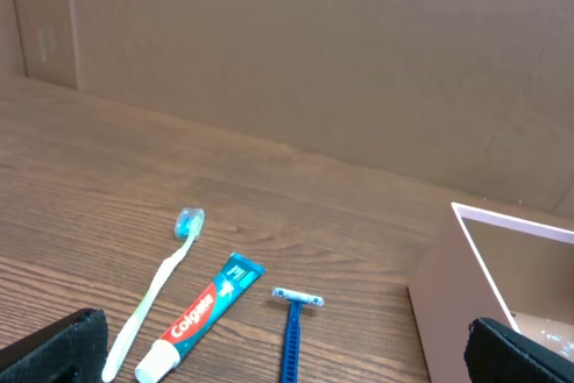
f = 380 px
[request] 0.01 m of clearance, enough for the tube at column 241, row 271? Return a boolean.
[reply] false
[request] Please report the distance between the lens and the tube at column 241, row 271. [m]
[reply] The tube at column 241, row 271 sits about 0.337 m away.
